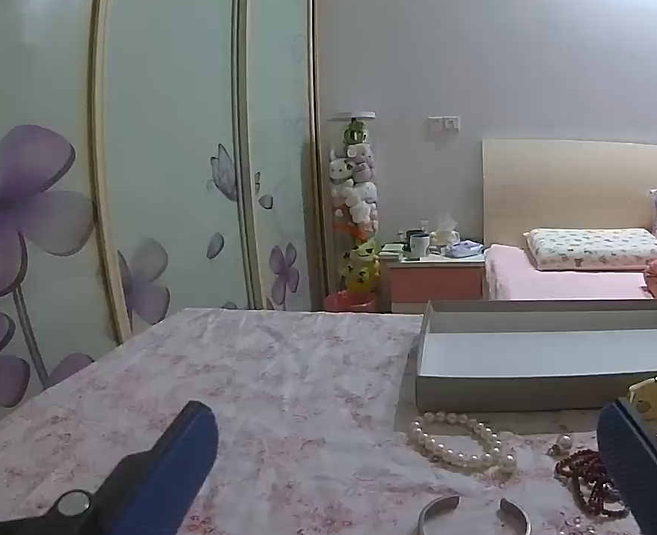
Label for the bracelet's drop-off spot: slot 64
Along the viewing direction, how far away is the spot at pixel (x=59, y=396)? Roughly 1.4 feet.
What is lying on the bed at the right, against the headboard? A white patterned pillow.
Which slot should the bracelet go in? The bracelet should go in slot 64.
What's the z-distance of the spot at pixel (x=463, y=273) from the camera? Approximately 6.7 feet.
Say the depth of the spot at pixel (x=260, y=525). The camera is 0.8 feet from the spot at pixel (x=260, y=525).
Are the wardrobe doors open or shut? The wardrobe doors are shut.
Tell me if the tray at pixel (x=576, y=382) is farther away than the spot at pixel (x=321, y=225). no
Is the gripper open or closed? The gripper is open.
